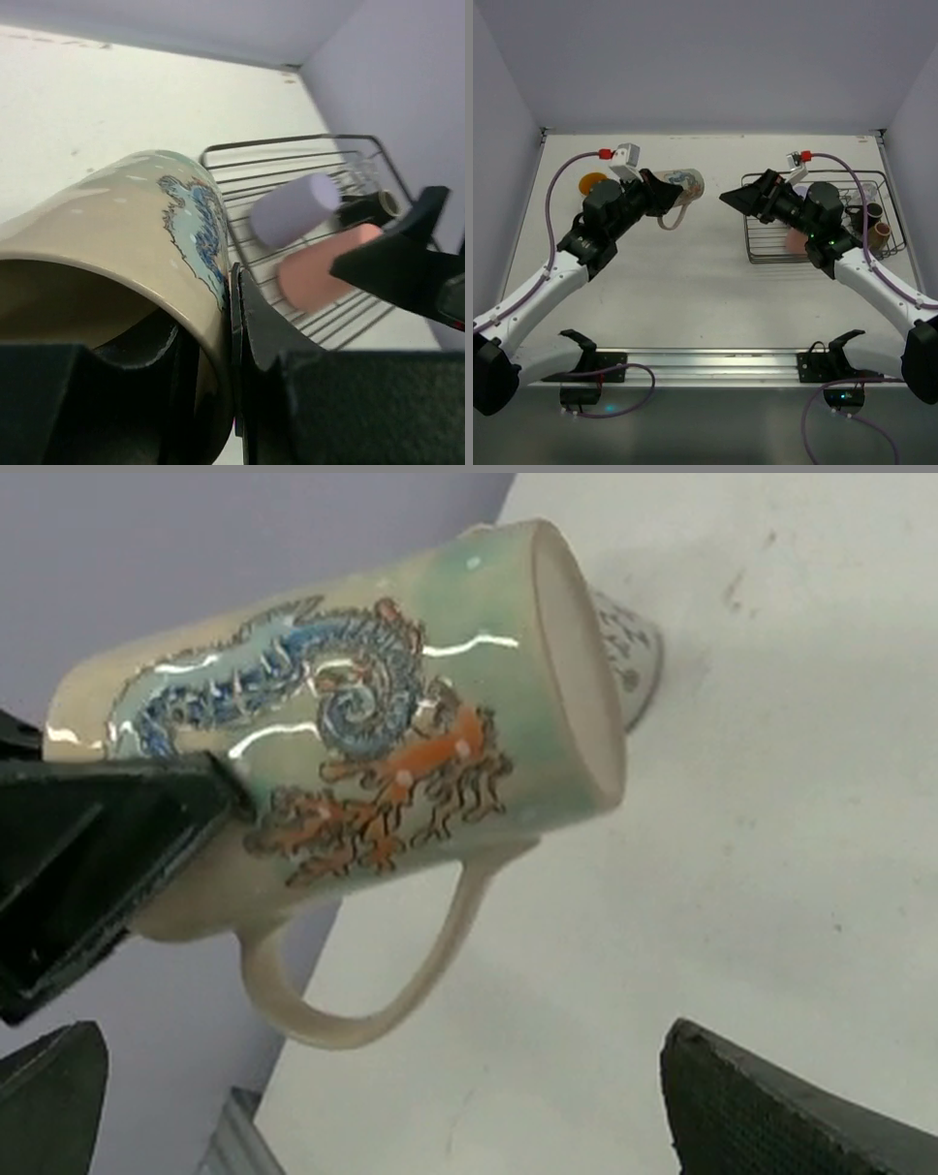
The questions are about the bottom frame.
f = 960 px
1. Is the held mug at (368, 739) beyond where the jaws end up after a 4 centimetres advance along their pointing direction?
yes
